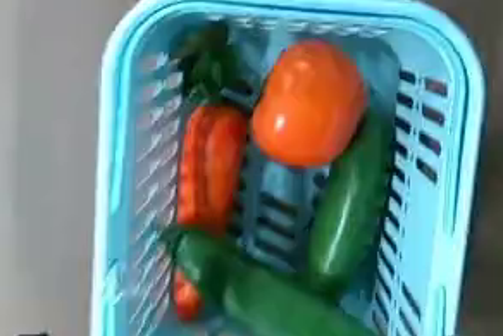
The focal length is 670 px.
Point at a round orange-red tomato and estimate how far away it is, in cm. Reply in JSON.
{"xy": [309, 102], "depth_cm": 41.9}
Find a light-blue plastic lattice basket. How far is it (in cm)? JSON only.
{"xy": [126, 262], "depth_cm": 37.6}
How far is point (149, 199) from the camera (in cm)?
41.9
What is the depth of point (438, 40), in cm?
35.2
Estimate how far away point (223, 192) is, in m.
0.47
